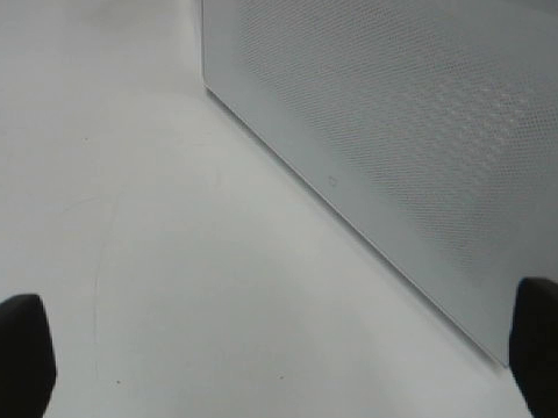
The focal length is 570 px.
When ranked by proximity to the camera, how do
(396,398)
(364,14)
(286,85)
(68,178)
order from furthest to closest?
(68,178)
(286,85)
(396,398)
(364,14)

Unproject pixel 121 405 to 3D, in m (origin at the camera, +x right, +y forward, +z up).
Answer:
(-0.096, 0.356, -0.120)

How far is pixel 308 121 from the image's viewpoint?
421 mm

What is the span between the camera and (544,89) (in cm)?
25.6

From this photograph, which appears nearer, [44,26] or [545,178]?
[545,178]

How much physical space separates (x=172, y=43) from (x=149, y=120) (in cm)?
11.3

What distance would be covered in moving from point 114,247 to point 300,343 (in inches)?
6.03

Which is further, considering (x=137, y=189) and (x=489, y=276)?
(x=137, y=189)

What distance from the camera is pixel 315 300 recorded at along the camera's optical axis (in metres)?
0.412

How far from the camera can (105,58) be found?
55.7 centimetres

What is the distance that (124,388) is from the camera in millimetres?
363

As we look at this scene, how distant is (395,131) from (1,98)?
14.19 inches

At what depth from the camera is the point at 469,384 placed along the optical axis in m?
0.381

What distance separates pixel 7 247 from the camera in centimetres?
41.9

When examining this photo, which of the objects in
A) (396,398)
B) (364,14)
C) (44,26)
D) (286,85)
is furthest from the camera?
(44,26)

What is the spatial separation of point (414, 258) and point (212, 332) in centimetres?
14.8

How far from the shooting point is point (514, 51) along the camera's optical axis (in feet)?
0.849

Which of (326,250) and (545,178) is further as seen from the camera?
(326,250)

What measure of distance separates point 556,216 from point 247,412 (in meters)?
0.212

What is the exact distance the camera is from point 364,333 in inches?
15.66

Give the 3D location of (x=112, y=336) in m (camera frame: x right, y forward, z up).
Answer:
(-0.110, 0.383, -0.084)

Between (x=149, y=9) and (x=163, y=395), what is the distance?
0.418m

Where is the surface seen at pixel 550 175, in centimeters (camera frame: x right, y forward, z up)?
(13.0, 27.4, 1.6)
